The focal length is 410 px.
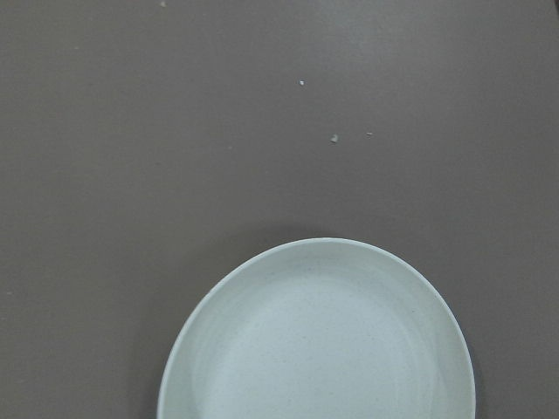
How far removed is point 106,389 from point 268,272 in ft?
0.41

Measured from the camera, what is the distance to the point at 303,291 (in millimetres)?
279

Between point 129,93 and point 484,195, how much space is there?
0.28 meters

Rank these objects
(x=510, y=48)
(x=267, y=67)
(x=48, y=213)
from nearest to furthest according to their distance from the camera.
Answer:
1. (x=48, y=213)
2. (x=267, y=67)
3. (x=510, y=48)

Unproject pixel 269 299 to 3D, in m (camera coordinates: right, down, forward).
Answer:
(-0.007, 0.059, 0.273)

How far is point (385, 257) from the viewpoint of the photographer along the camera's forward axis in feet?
0.92

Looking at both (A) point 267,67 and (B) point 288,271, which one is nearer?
(B) point 288,271

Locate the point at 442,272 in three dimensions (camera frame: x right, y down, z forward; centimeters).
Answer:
(12.3, 4.6, 30.7)

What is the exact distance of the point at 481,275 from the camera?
312 millimetres

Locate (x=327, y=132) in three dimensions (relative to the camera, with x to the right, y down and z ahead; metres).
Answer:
(0.036, -0.060, 0.306)

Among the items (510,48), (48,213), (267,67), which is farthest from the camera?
(510,48)

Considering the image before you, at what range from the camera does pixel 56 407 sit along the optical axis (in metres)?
0.25

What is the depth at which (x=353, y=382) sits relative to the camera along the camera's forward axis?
10.89 inches

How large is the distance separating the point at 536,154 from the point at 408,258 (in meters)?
0.15

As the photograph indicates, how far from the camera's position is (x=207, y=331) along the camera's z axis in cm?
25.9

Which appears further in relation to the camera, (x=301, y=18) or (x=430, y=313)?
(x=301, y=18)

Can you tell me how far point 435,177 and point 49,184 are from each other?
0.910 ft

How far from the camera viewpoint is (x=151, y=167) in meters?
0.28

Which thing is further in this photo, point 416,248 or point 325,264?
point 416,248

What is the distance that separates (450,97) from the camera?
330 mm

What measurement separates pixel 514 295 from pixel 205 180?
25.1cm

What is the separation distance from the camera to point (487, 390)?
299mm

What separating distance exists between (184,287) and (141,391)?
0.07 meters
